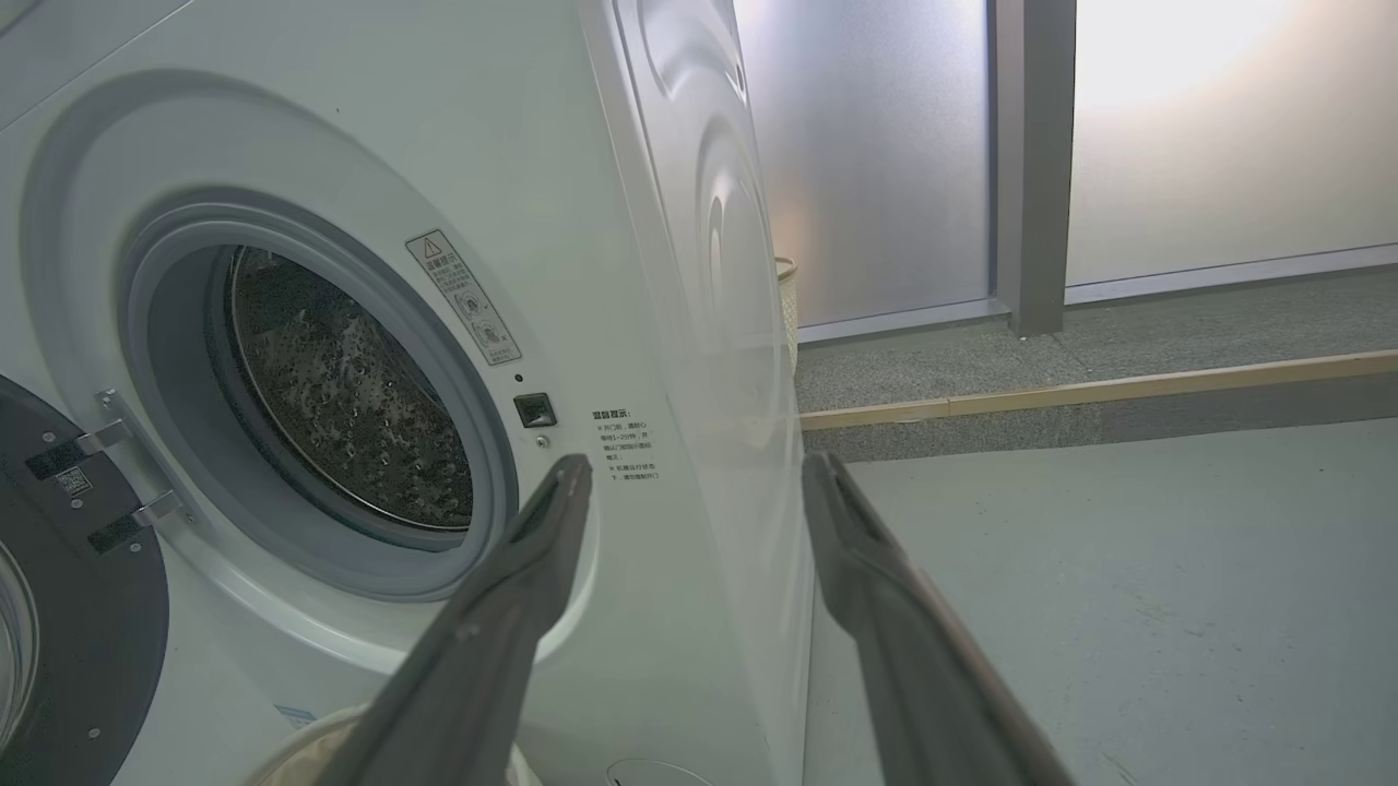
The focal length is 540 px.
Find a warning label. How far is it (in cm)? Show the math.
Position in the image: (429, 247)
Endpoints: (422, 236), (509, 360)
Size in pixels = √((509 - 422)² + (360 - 236)²) = 151 px
Actual size ≈ 7.8 cm
Depth = focal length × actual size / size in pixels = 540 × 7.8 / 151 = 27.9 cm
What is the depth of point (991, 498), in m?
0.771
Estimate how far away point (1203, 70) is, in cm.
82.2
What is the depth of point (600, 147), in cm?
22.3
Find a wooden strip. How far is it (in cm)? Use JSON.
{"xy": [934, 407], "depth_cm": 84.1}
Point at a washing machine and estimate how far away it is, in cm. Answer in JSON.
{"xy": [386, 252], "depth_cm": 29.0}
